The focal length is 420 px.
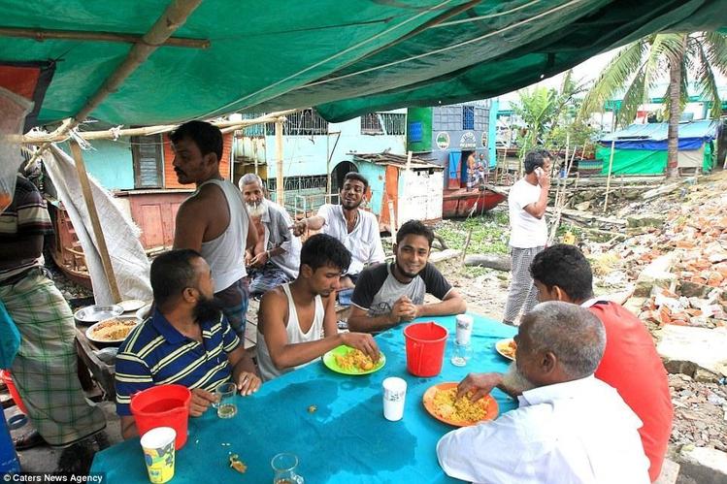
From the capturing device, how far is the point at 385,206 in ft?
55.0

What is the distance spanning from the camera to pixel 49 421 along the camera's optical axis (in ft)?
10.0

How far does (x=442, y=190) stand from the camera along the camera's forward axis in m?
18.1

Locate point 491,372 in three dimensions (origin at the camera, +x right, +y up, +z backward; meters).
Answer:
(0.62, -0.64, -2.02)

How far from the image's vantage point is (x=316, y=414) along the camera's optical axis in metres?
1.82

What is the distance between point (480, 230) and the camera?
16.4 meters

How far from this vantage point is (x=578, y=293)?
7.18 feet

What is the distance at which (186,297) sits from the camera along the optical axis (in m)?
1.98

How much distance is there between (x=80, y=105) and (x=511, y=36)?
2881 millimetres

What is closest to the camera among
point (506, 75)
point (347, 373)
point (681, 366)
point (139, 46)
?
point (139, 46)

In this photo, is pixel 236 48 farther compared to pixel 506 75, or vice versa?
pixel 506 75

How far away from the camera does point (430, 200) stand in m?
17.6

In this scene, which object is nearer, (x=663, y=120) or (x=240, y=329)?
(x=240, y=329)

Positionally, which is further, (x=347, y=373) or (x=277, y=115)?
(x=277, y=115)

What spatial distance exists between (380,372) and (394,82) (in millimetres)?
2208

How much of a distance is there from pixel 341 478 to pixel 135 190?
1114 cm

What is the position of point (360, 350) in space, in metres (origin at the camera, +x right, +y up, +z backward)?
(-0.02, -0.58, -2.20)

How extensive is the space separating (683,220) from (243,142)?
14777mm

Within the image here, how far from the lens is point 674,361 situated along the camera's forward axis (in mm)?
4504

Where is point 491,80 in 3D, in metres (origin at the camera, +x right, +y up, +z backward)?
(1.09, 1.38, -3.54)

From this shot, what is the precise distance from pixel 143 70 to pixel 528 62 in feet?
8.78

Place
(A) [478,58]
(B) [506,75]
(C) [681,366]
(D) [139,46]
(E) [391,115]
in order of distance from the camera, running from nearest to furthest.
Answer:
1. (D) [139,46]
2. (A) [478,58]
3. (B) [506,75]
4. (C) [681,366]
5. (E) [391,115]

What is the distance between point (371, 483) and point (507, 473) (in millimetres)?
459
